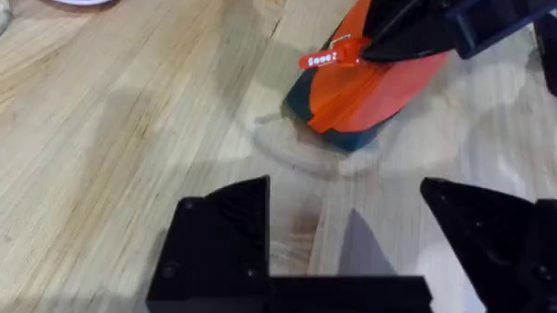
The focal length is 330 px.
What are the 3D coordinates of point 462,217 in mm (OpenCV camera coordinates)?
(76, 26, 140)

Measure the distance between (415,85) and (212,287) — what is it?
227 millimetres

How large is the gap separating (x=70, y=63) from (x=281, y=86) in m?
0.168

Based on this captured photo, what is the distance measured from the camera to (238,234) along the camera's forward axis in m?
0.157

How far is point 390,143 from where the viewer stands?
32.2 cm

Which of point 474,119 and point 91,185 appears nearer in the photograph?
point 91,185

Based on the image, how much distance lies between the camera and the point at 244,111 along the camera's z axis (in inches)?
11.00

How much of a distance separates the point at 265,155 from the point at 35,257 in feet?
0.530

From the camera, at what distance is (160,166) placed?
234 mm

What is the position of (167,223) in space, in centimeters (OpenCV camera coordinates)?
(-7.3, 4.4, 21.9)

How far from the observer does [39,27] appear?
0.811 ft

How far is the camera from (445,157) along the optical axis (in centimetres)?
34.1

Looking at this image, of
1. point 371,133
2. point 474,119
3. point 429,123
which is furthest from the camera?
point 474,119

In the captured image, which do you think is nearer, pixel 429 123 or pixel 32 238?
pixel 32 238

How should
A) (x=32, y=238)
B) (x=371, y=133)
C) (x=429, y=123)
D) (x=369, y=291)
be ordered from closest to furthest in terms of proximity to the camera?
(x=369, y=291), (x=32, y=238), (x=371, y=133), (x=429, y=123)

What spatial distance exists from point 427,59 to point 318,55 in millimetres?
86

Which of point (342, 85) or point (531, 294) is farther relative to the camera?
point (342, 85)

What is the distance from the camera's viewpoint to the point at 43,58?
23.8 centimetres

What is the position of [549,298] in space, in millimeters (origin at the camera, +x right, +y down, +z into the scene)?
(78, 41, 98)

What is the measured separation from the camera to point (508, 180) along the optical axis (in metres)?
0.360

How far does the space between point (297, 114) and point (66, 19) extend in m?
0.198

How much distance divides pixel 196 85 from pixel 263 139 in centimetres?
7.1

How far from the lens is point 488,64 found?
451mm
